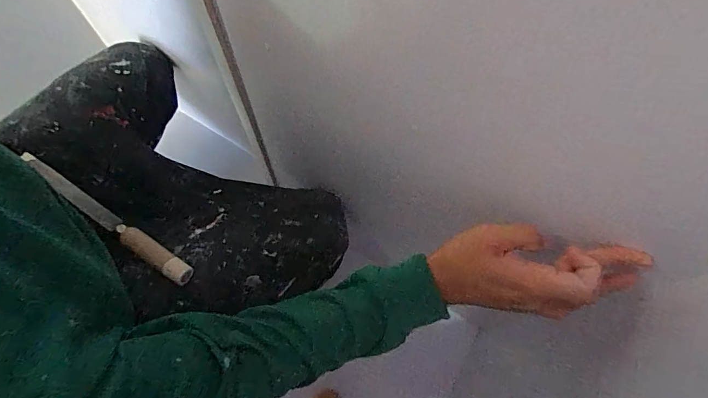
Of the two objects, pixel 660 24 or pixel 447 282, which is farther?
pixel 447 282

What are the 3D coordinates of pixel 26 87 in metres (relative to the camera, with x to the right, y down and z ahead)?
(-0.587, -0.199, 0.706)

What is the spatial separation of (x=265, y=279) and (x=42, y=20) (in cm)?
62.4

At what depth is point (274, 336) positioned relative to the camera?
1.256 ft

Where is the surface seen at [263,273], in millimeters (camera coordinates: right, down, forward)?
(-122, 101, 533)

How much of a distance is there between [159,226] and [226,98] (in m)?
0.355

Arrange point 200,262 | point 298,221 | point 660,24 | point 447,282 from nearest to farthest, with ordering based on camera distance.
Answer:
point 660,24
point 447,282
point 200,262
point 298,221

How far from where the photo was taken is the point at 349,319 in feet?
1.274

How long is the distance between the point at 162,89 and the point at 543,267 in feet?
2.103

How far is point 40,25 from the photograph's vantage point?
69.6 centimetres

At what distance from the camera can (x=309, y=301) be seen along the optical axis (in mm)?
400

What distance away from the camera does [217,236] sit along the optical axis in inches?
20.78

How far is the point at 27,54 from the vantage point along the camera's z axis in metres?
0.698

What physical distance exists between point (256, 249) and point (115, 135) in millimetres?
299

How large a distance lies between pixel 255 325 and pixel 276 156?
28.8 cm

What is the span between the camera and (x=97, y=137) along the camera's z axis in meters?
0.597

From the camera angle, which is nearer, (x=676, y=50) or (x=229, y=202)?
(x=676, y=50)

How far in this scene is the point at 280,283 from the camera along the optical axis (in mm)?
543

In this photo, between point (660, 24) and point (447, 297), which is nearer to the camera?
point (660, 24)

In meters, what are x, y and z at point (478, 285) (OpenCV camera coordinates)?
(0.110, 0.077, 0.354)

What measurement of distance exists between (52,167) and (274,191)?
11.97 inches

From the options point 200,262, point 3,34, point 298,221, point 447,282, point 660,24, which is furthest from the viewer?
point 3,34

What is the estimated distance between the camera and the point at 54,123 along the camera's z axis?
1.897ft
